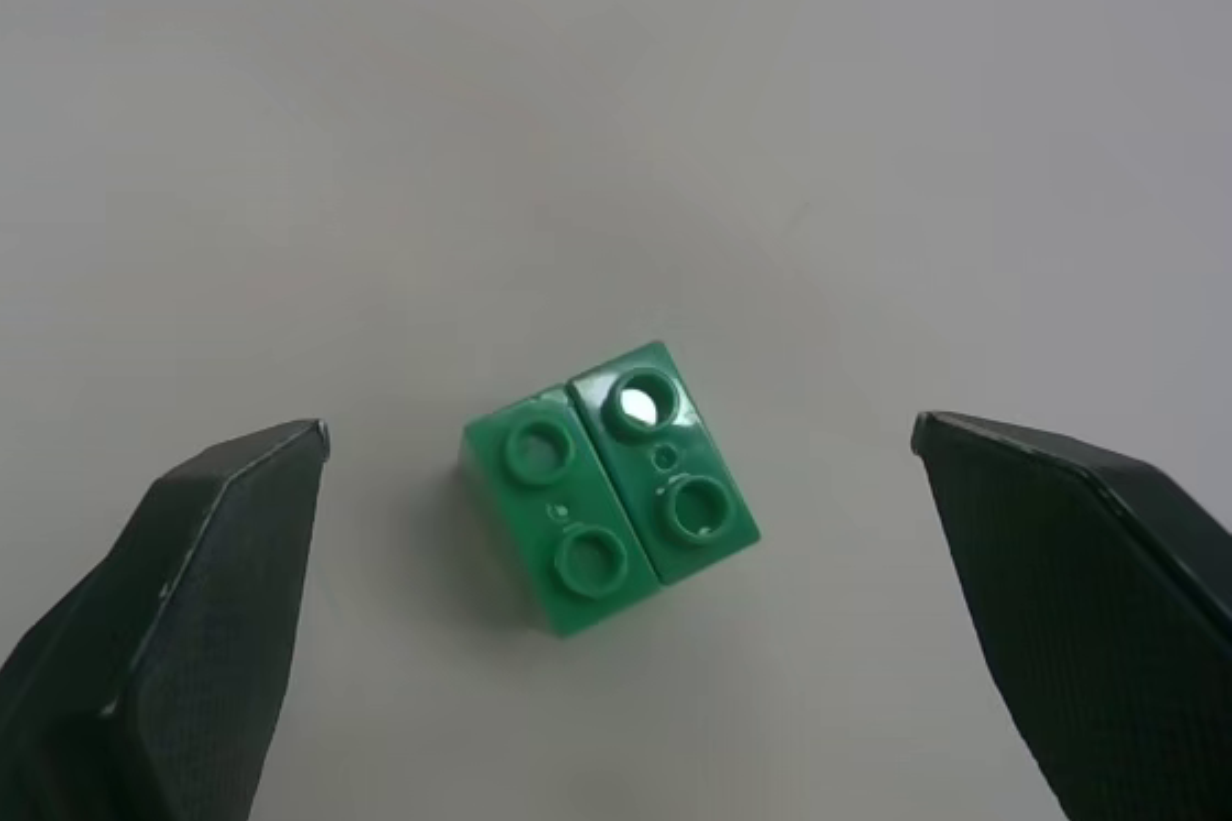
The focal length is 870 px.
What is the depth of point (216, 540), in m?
0.07
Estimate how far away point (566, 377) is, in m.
0.16
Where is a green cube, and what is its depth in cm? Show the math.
Position in the image: (687, 509)
Endpoints: (612, 362), (713, 563)
Size in the image = √((713 − 612)² + (563 − 362)²) = 225 px
Physical size ≈ 3.5 cm
Depth = focal length × physical size ÷ size in the image = 870 × 3.5 ÷ 225 = 13.5 cm
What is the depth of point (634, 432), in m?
0.13
